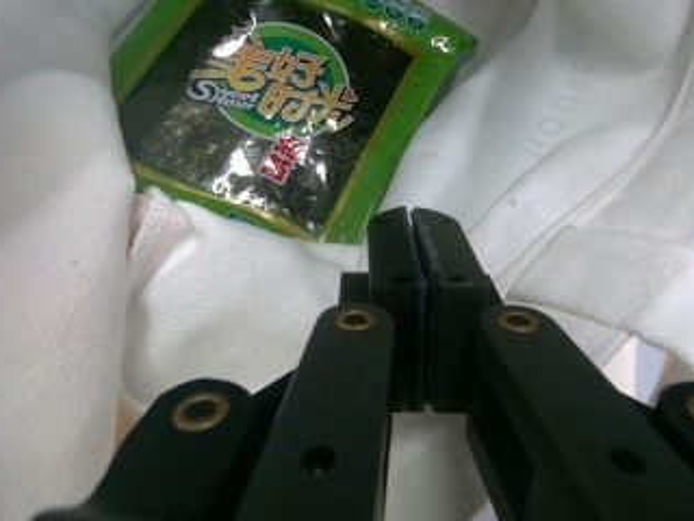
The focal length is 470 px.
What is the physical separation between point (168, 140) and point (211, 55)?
0.04 metres

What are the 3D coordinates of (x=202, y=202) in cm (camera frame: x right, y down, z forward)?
(-4.6, -1.9, 15.5)

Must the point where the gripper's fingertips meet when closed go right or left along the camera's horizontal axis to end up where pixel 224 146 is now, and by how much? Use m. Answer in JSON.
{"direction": "left", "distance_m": 0.059}

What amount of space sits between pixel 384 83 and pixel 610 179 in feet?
0.31

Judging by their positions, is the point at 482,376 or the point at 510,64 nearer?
the point at 482,376

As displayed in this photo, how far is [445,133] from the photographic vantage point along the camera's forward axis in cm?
16.4

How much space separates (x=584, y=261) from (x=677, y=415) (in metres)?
0.04

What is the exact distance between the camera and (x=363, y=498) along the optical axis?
4.8 centimetres

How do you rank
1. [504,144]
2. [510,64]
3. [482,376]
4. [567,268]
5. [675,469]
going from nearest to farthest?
[675,469]
[482,376]
[567,268]
[504,144]
[510,64]

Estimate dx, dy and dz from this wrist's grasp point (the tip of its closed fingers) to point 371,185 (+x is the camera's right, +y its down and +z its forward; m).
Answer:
(-0.008, -0.028, 0.055)

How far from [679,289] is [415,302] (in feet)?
0.17

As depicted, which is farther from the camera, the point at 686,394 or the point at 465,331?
the point at 465,331

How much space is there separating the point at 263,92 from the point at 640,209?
0.423 feet

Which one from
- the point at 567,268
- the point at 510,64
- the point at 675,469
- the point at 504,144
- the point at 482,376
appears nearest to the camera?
the point at 675,469

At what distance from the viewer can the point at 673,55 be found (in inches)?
5.45

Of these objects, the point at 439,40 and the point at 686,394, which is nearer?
the point at 686,394

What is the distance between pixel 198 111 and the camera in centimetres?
16.6

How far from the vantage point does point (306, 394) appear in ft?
0.20

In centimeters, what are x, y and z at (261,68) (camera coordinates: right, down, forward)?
(-3.1, -7.1, 17.5)

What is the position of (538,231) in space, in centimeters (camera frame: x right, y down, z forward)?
(4.7, -0.7, 11.1)

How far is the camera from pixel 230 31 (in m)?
0.18

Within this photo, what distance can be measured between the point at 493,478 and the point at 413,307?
31 millimetres

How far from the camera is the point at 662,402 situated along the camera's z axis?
0.199ft

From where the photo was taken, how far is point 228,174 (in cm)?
16.0

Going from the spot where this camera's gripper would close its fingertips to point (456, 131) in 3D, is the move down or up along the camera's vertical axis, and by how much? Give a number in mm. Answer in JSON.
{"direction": "up", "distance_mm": 48}

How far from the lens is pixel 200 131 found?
16.4 cm

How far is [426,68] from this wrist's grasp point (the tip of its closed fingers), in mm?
105
